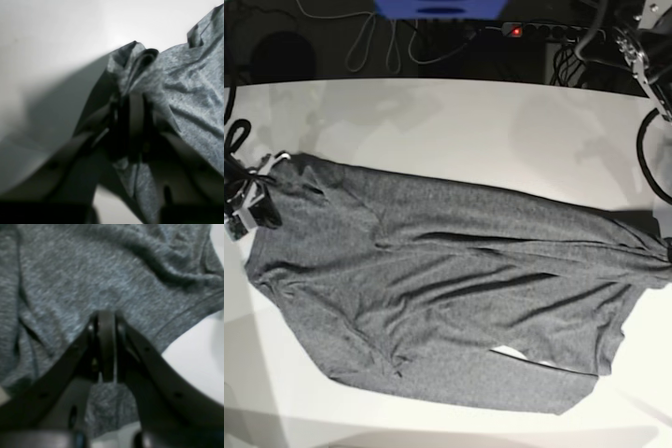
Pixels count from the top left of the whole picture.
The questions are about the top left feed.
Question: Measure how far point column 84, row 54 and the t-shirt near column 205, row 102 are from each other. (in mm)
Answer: roughly 198 mm

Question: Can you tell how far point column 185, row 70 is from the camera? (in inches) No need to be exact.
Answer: roughly 9 in

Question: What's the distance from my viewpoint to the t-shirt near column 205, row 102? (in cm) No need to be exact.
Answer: roughly 26 cm

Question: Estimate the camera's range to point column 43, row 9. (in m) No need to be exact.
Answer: roughly 0.16 m

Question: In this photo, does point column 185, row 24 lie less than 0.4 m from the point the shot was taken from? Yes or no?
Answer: yes

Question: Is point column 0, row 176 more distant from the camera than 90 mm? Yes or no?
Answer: yes

